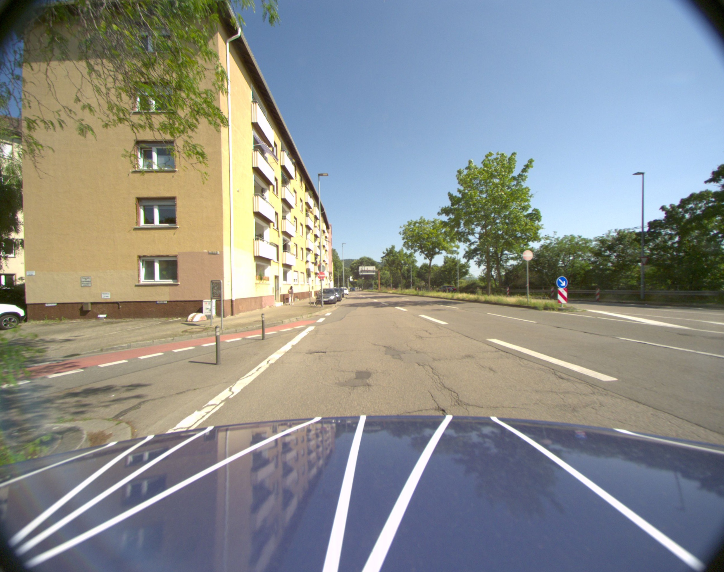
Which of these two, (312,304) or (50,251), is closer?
(50,251)

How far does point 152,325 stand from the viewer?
1130 cm

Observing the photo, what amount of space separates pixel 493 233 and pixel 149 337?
69.7ft

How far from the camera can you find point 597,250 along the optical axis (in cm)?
2497

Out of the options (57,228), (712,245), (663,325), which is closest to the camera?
(663,325)

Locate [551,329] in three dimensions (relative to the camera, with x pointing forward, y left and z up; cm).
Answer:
(841, -623, -135)

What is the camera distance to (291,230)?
23.0 m

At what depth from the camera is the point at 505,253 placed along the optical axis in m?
38.7

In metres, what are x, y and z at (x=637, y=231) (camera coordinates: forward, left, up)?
(23.85, -25.75, 5.33)

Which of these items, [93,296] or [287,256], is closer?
[93,296]

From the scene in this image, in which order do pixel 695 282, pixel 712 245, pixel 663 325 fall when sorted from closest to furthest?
pixel 663 325, pixel 712 245, pixel 695 282

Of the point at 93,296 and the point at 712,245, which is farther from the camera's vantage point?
the point at 712,245

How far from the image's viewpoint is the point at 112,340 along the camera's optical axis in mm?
8557

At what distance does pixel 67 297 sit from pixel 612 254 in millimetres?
41469

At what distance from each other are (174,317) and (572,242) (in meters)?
35.5

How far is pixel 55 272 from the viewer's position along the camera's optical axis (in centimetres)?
1231

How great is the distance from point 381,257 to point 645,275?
36368 millimetres

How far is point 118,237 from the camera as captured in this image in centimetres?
1228

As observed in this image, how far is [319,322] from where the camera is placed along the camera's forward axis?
1234cm

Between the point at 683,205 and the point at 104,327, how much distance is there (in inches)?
1466

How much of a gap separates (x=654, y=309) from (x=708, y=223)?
11.0 m

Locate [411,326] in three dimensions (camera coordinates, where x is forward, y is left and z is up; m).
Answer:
(9.97, -1.89, -1.49)

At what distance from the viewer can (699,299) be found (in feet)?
58.5
